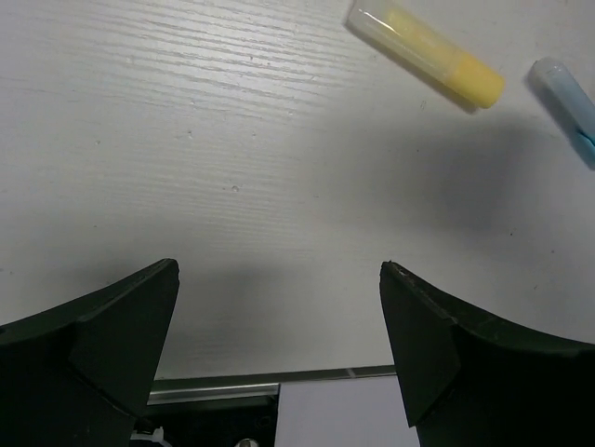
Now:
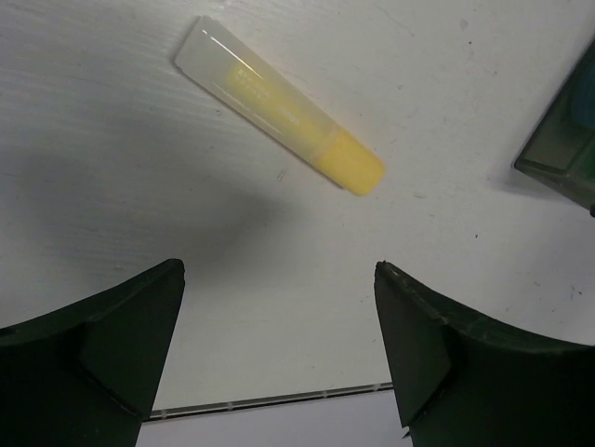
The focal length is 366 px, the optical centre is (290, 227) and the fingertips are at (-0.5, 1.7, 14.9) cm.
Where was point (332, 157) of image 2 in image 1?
[462, 71]
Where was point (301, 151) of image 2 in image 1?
[438, 71]
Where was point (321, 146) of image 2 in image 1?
[453, 63]
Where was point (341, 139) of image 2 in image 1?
[466, 58]
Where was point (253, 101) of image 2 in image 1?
[402, 33]
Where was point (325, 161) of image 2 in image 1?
[458, 75]
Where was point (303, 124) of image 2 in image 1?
[438, 47]
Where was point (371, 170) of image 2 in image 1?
[494, 80]
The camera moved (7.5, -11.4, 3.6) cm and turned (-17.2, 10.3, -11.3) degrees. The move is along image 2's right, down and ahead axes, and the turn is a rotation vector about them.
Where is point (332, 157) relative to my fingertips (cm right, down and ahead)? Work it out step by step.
Same point in image 1: (462, 71)
Lens distortion: small
Corrected for the turn = (462, 71) rotated by (17.2, -10.3, 11.3) degrees = (450, -24)
Shift in y = -24 - 157 = -181 px
Pixels from centre = -24 - 227 = -251 px
Depth = (focal length * move down - pixels from centre * move ahead) / shift = (366 * (-11.4) - (-251) * 3.6) / (-181) = (-4172.4 - (-903.6)) / (-181) = -3268.8 / (-181) = 18.1 cm
Right of the camera = (x - centre x) * depth / focal length = (332 - 290) * 18.1 / 366 = 2.1 cm
Down from the camera = (y - centre y) * depth / focal length = (157 - 227) * 18.1 / 366 = -3.5 cm
Offset = (right, down, depth) - fingertips = (2.1, -3.5, 18.1) - (-0.5, 1.7, 14.9) = (2.6, -5.2, 3.2) cm
Would the fingertips close on that exact spot? no
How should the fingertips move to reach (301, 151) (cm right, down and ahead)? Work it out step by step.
Same point in image 1: (438, 71)
Lens distortion: small
Corrected for the turn = (438, 71) rotated by (17.2, -10.3, 11.3) degrees = (427, -33)
Shift in y = -33 - 151 = -184 px
Pixels from centre = -33 - 227 = -260 px
Depth = (focal length * move down - pixels from centre * move ahead) / shift = (366 * (-11.4) - (-260) * 3.6) / (-184) = (-4172.4 - (-936)) / (-184) = -3236.4 / (-184) = 17.6 cm
Right of the camera = (x - centre x) * depth / focal length = (301 - 290) * 17.6 / 366 = 0.5 cm
Down from the camera = (y - centre y) * depth / focal length = (151 - 227) * 17.6 / 366 = -3.7 cm
Offset = (right, down, depth) - fingertips = (0.5, -3.7, 17.6) - (-0.5, 1.7, 14.9) = (1.0, -5.4, 2.7) cm
Would the fingertips close on that exact spot? no
